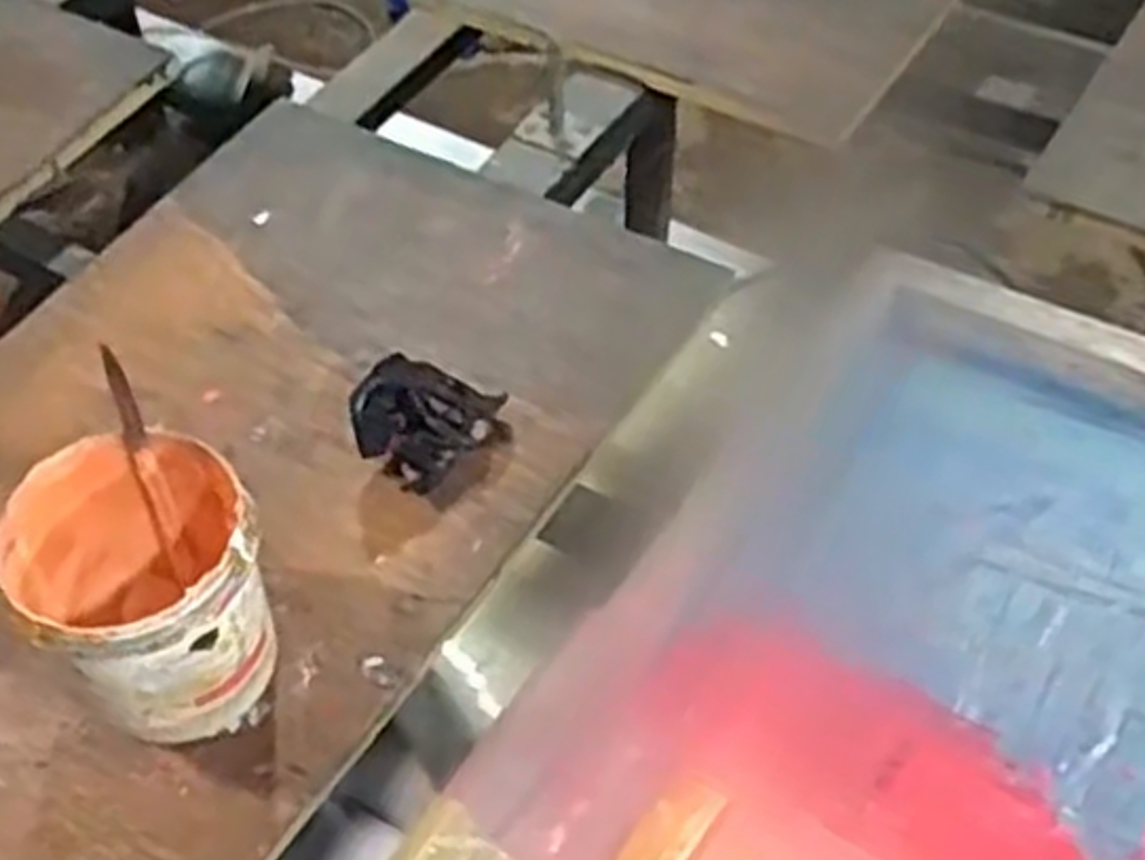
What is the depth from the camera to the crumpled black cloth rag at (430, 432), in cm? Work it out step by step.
Opposite edges: (357, 383), (505, 442)
Real span across the line of sight ≈ 9.6 cm
Apparent span = √((505 − 357)² + (442 − 383)²) = 159 px
Focal length ≈ 1340 px
Depth = focal length × real span ÷ apparent span = 1340 × 9.6 ÷ 159 = 80.9 cm
